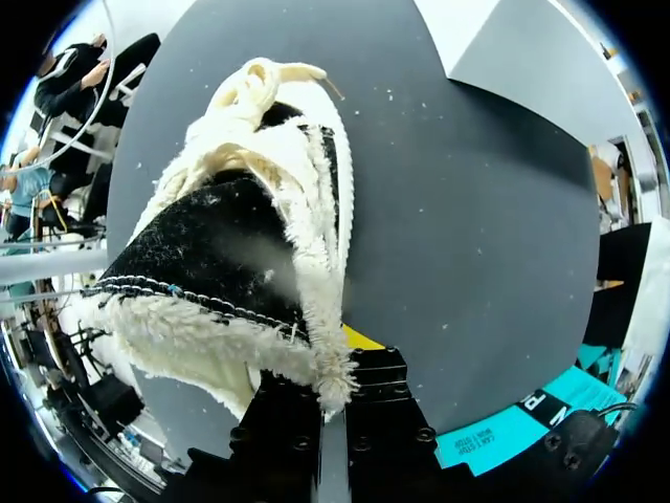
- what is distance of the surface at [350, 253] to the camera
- 0.151 m
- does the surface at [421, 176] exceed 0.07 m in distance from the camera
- Yes
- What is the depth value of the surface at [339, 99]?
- 0.146 m
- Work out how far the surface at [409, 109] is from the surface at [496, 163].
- 0.090 m
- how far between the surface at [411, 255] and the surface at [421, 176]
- 0.058 m
